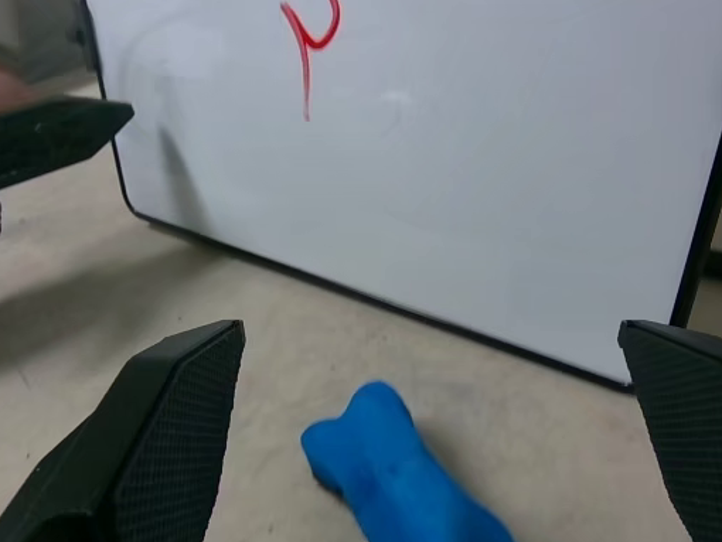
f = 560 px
(1) How much distance separates the camera from the eraser near [409, 508]? Give it in cm.
Solution: 15.0 cm.
(2) How far do you reckon the eraser near [409, 508] is from the spot at pixel [60, 162]? Give it in cm.
Solution: 22.0 cm.
(3) Tell me the distance from the camera to the spot at pixel [60, 162]. Give it in cm.
Solution: 26.0 cm.
